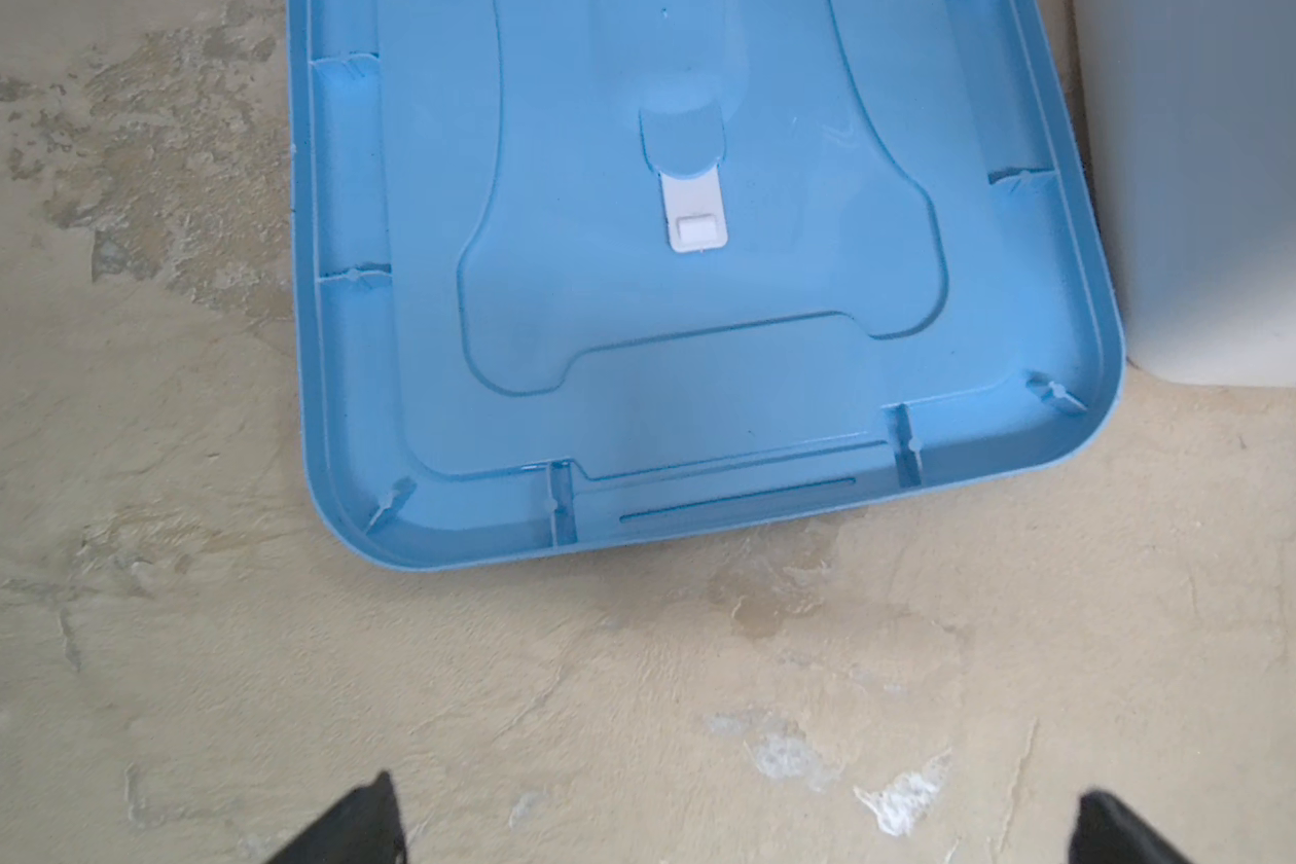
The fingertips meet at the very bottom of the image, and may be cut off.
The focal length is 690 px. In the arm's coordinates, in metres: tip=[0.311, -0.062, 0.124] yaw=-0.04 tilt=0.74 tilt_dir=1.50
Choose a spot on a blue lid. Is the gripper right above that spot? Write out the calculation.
Blue lid: at (706, 277)
Going straight down, the gripper lands at: (716, 737)
Gap right in the image: about -0.003 m
Gap up in the image: about 0.131 m
Image right, in the arm's axes = (cos(yaw), sin(yaw)) = (cos(-0.04), sin(-0.04)) = (0.999, -0.040)
Image up, in the arm's axes = (-sin(yaw), cos(yaw)) = (0.040, 0.999)
Move = gap right * image right + gap up * image up = -0.003 * (0.999, -0.040) + 0.131 * (0.040, 0.999) = (0.002, 0.131) m
Target = tip + move = (0.311, -0.062) + (0.002, 0.131) = (0.313, 0.069) m
Distance to move = sqrt(0.002^2 + 0.131^2) = 0.131 m
Lined up (within 0.02 m)? 0.131 >= 0.02, so no
